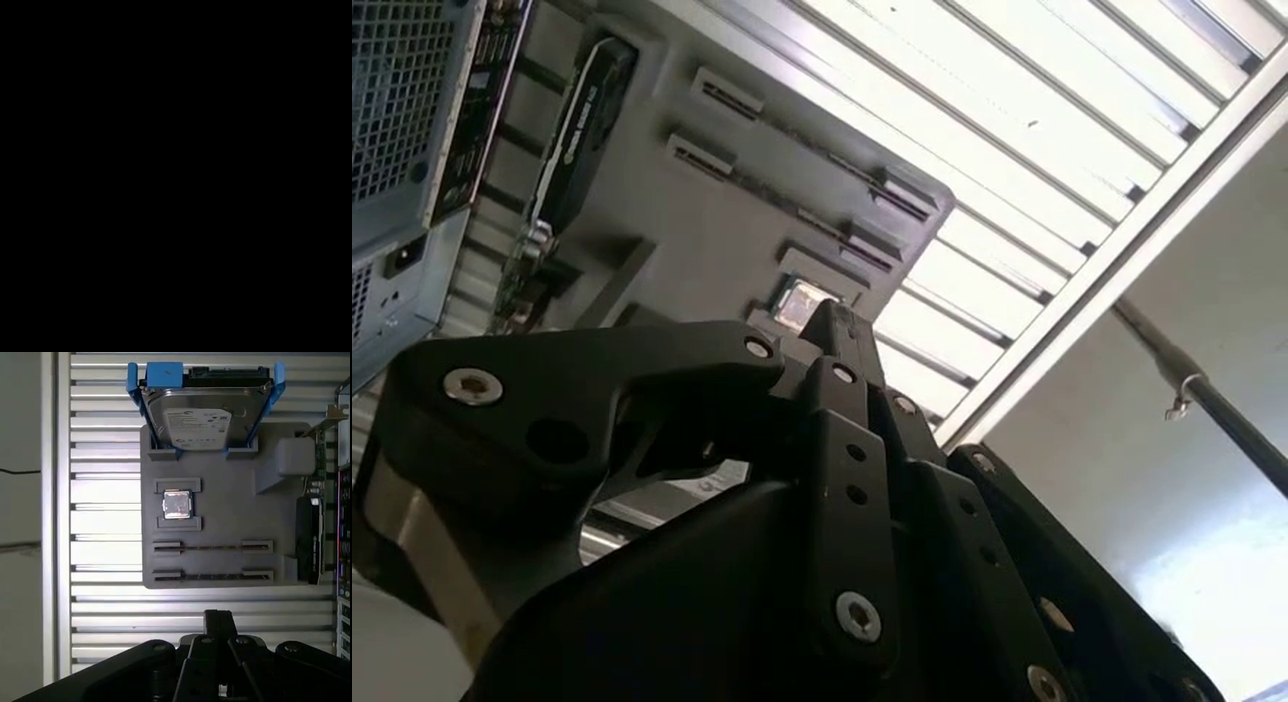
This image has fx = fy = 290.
the ram located at [212, 548] to the hard drive located at [198, 421] straight line:
0.15 m
the desk located at [109, 607] z distance from camera:
0.37 m
viewer distance to the ram located at [212, 548]:
0.35 m
Euclidean distance the desk located at [109, 607] to the grey tray located at [219, 509]:
0.19 m
additional distance the spot at [199, 509] beyond the hard drive located at [198, 421]:
0.09 m
the grey tray located at [219, 509] camera range:
0.36 m
measured distance the spot at [199, 509] to the spot at [249, 475]:
0.08 m
